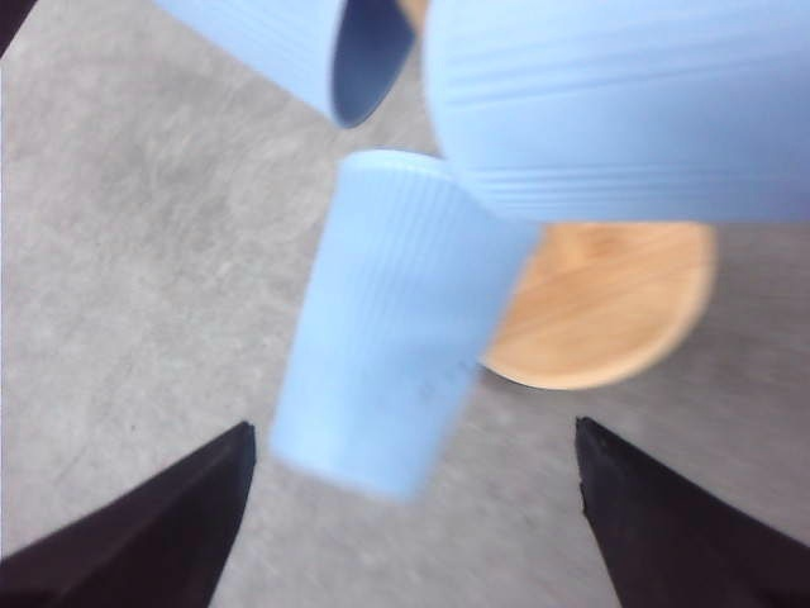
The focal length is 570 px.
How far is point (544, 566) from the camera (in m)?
0.293
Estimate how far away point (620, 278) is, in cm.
30.6
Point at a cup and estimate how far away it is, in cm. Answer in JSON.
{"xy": [418, 269], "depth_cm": 17.5}
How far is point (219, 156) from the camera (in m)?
0.472
